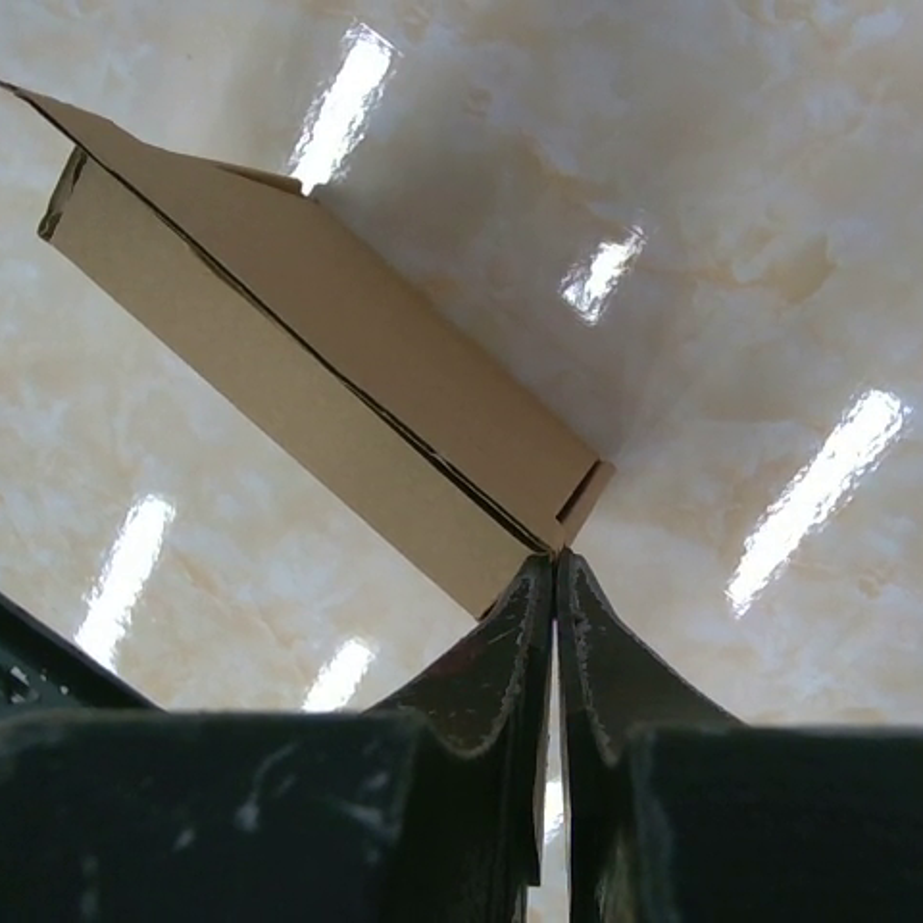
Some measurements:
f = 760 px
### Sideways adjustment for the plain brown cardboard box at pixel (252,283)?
left by 6.4 cm

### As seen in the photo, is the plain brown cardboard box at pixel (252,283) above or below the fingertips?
above

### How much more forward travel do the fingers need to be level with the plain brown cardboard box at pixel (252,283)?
5.1 cm

